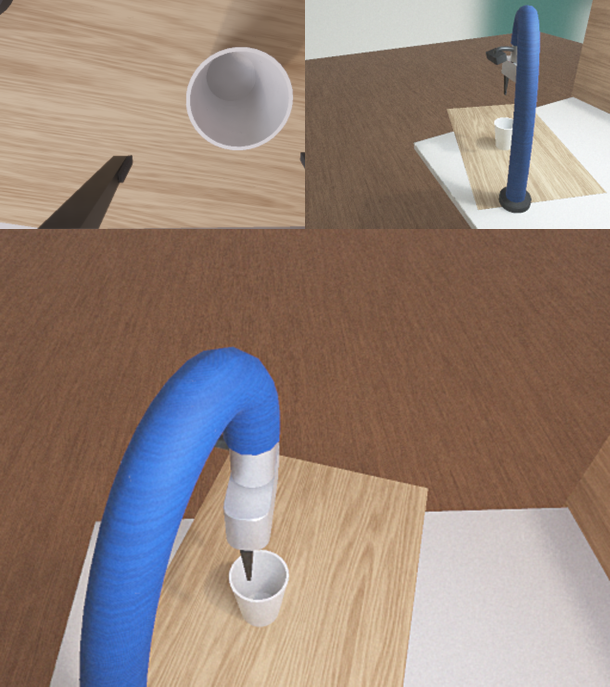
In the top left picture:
The camera sees the cup at (239, 98) at a depth of thirty-four centimetres.
Relative to the camera, the surface at (17, 182) sits at a depth of forty-two centimetres.
The estimated depth of the surface at (111, 35) from the camera is thirty-five centimetres.
